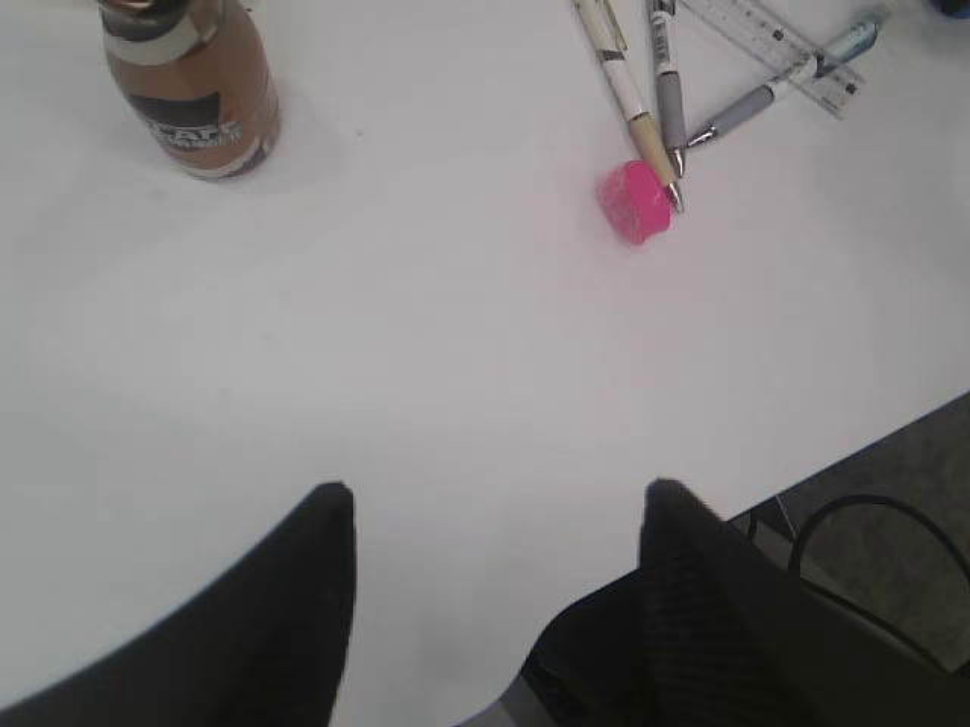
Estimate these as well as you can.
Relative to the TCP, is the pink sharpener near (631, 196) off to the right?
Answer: Yep
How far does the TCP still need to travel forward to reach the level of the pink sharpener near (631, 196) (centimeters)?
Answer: About 25.8 centimeters
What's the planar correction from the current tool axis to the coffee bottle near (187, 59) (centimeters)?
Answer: Left 10.6 centimeters; up 7.0 centimeters
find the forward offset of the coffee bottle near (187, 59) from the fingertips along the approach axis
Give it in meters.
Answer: About 0.173 meters
